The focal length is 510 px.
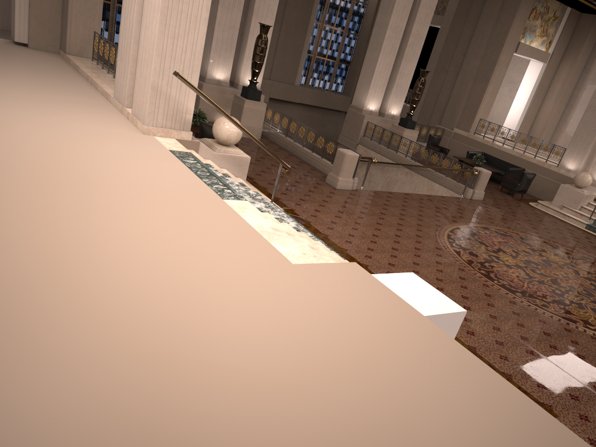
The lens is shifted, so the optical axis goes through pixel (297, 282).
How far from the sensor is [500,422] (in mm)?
3324

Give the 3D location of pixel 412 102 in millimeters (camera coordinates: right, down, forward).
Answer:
(3710, -5846, 16633)

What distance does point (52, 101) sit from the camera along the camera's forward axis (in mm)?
7814

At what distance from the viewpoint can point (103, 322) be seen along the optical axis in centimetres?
319

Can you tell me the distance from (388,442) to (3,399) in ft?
6.51

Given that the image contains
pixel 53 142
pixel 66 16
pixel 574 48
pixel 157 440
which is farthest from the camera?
pixel 574 48

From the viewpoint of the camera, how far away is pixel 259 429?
106 inches

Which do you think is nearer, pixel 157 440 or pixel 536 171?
pixel 157 440

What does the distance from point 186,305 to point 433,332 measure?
2.01 meters

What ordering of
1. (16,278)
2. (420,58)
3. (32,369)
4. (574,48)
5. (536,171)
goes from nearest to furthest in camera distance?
(32,369)
(16,278)
(536,171)
(574,48)
(420,58)

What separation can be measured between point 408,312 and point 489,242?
714cm

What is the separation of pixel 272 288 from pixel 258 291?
0.16 metres

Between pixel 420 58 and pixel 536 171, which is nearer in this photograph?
pixel 536 171

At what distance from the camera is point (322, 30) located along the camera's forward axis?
23.2m

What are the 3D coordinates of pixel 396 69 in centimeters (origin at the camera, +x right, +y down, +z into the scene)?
(334, -725, 1748)

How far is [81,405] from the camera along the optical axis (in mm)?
2529

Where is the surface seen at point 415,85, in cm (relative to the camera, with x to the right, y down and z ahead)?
(377, -631, 1647)

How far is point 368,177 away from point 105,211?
1354 centimetres

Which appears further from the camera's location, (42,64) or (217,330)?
(42,64)

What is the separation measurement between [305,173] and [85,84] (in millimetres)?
4913

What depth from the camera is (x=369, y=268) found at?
7732 millimetres

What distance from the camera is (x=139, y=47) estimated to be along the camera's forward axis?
24.6ft

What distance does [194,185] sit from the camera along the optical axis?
19.7 ft
